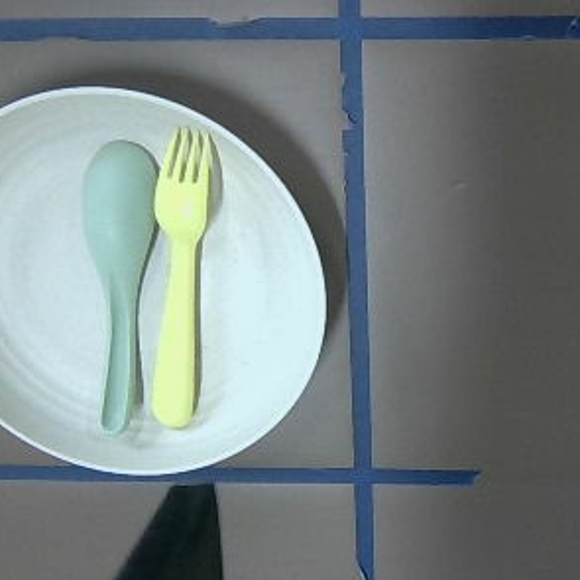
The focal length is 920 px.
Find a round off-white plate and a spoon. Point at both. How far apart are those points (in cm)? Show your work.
Round off-white plate: pixel (10, 301), depth ~ 46.5 cm
Spoon: pixel (120, 175), depth ~ 43.3 cm
Gap across the image ~ 9.0 cm
Depth gap = 46.5 - 43.3 = 3.2 cm
Straight-line distance = sqrt(gap across the image**2 + depth gap**2) = sqrt(9.0**2 + 3.2**2) = 9.6 cm
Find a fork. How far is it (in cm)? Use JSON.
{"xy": [181, 195], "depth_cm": 42.7}
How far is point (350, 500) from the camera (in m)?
0.509
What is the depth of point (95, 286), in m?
0.465
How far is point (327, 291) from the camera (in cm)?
46.4
